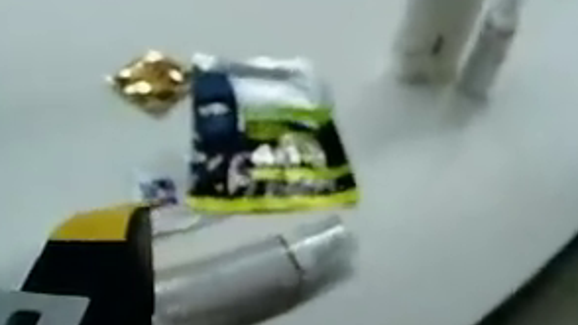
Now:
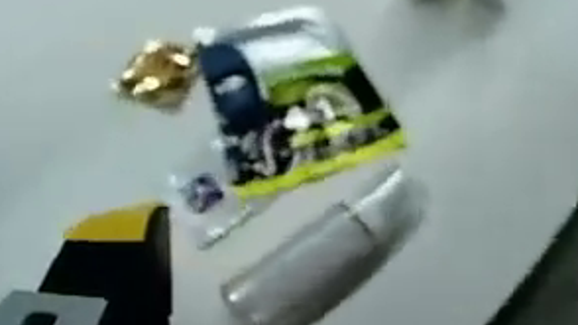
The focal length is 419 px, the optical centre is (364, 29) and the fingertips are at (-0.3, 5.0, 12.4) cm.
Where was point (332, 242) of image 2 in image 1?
[264, 268]
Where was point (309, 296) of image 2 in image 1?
[233, 307]
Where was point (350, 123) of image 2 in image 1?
[312, 171]
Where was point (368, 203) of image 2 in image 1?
[306, 245]
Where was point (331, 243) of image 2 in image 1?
[263, 268]
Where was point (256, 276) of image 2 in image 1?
[188, 277]
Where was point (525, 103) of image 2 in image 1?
[483, 193]
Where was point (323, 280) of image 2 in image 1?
[248, 298]
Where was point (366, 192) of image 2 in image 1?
[307, 234]
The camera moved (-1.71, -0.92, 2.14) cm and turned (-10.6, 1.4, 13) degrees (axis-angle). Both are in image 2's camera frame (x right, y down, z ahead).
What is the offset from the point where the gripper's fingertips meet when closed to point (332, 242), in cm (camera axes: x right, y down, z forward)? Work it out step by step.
In image 1: (264, 268)
Lens distortion: too large to triangulate
Estimated depth ≈ 19.0 cm
Right of the camera ≈ -1.6 cm
Down from the camera ≈ 10.6 cm
From the fingertips = (right, down, depth) - fingertips = (-1.6, 10.6, 19.0) - (-0.3, 5.0, 12.4) = (-1.3, 5.6, 6.6) cm
Between the fingers? no
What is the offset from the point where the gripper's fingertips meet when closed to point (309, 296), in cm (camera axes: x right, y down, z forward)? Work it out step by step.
In image 1: (233, 307)
Lens distortion: too large to triangulate
Estimated depth ≈ 17.6 cm
Right of the camera ≈ -2.7 cm
Down from the camera ≈ 13.2 cm
From the fingertips = (right, down, depth) - fingertips = (-2.7, 13.2, 17.6) - (-0.3, 5.0, 12.4) = (-2.4, 8.2, 5.2) cm
Between the fingers? no
